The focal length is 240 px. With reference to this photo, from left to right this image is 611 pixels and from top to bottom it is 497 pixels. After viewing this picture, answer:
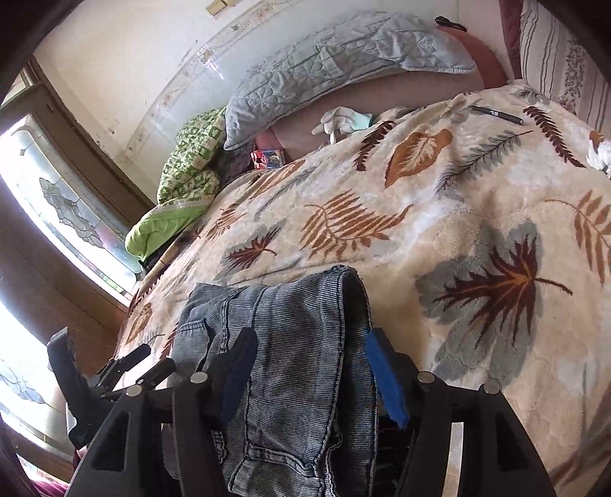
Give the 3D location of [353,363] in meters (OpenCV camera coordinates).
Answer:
(0.030, 0.063, 0.148)

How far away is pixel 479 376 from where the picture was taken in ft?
0.378

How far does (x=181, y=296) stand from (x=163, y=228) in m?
0.386

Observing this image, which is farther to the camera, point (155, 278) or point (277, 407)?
point (155, 278)

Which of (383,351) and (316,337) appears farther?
(316,337)

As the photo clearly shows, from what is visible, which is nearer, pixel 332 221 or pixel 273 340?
pixel 273 340

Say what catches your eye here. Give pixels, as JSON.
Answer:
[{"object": "pen", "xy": [497, 114]}]

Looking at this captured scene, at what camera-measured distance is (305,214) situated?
1.240 ft

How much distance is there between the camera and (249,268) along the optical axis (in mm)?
355

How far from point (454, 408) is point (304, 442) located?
105 millimetres

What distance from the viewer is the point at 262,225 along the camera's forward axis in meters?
0.438

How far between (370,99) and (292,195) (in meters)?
0.345

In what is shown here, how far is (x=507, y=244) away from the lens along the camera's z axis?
157mm

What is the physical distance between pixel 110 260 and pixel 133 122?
759mm

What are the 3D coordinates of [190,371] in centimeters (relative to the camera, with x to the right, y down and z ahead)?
(-12.7, 10.8, 20.9)

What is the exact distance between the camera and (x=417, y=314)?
0.170m

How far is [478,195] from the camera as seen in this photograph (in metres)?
0.200

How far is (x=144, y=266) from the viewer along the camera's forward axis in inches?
27.57
